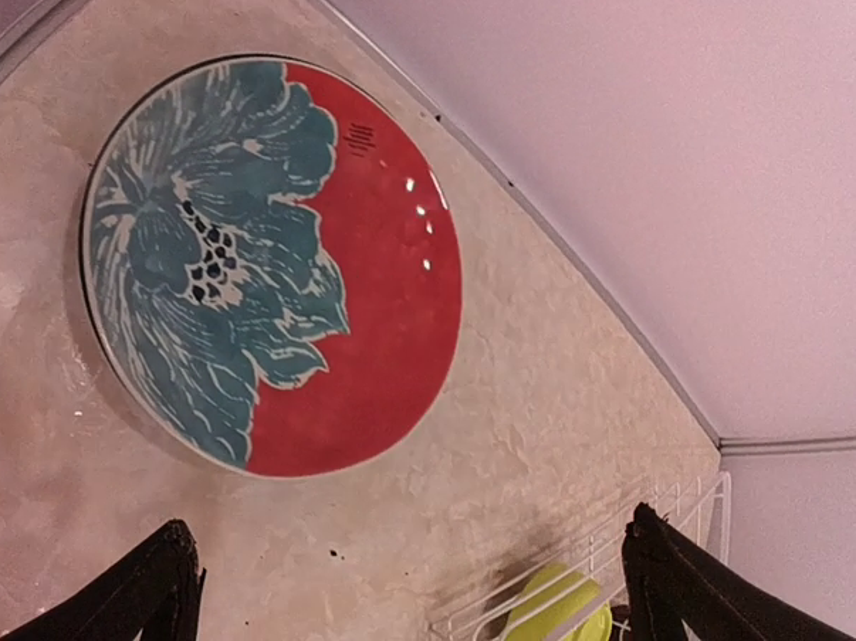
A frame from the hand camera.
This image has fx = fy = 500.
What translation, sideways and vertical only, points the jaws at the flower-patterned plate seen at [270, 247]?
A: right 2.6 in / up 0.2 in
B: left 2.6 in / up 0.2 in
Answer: B
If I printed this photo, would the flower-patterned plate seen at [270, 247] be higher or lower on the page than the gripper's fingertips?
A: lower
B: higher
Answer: B
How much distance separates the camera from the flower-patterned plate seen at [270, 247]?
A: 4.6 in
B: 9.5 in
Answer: B
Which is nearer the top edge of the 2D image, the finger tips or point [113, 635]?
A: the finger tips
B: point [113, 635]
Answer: A
